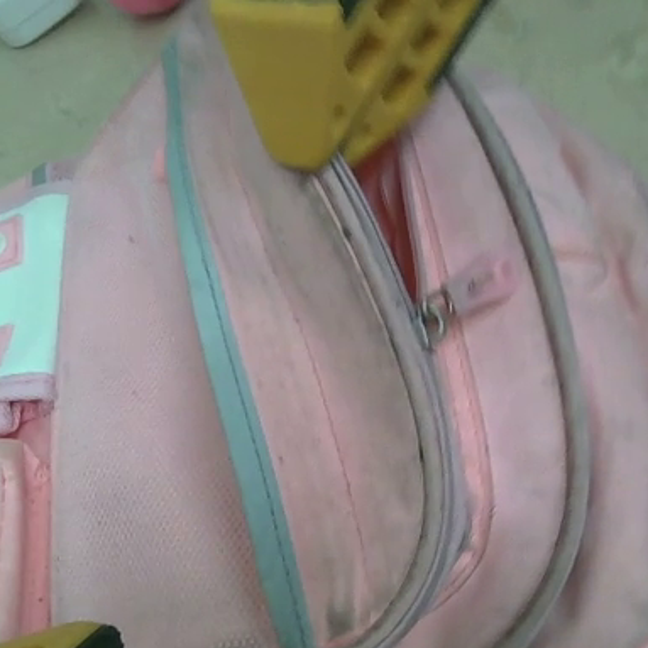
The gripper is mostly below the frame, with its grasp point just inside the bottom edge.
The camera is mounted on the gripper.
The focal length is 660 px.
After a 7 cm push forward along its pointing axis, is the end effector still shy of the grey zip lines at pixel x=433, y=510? no
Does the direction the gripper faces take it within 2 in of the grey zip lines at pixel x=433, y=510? yes
